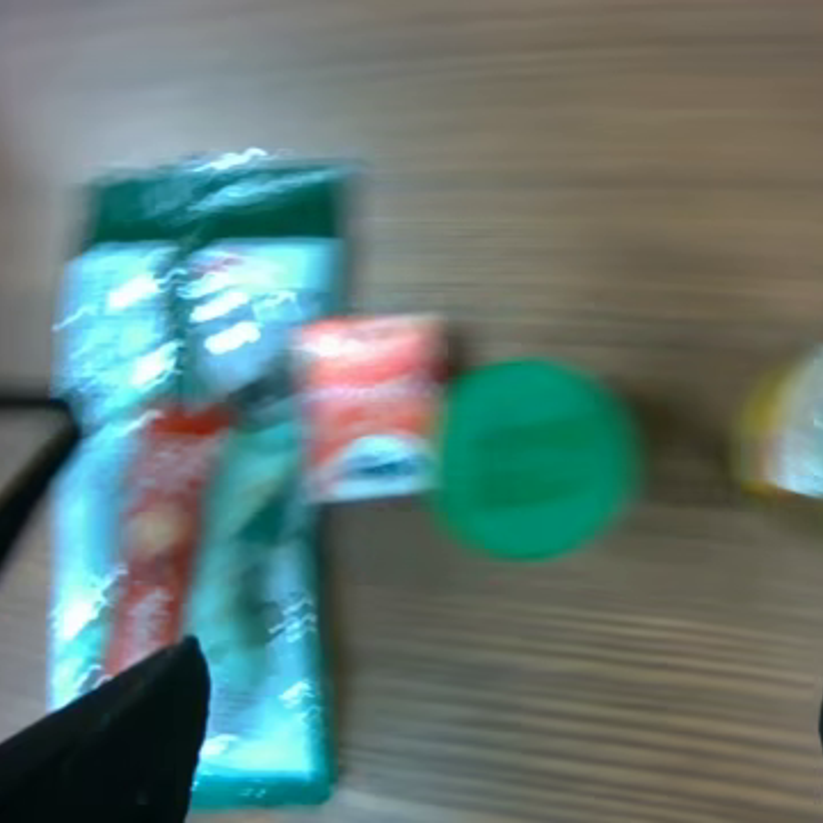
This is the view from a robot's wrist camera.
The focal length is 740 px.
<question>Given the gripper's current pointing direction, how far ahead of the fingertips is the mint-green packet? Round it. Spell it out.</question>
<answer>Twenty-six centimetres.</answer>
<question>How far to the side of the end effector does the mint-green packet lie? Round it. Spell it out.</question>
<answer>Left by fourteen centimetres.</answer>
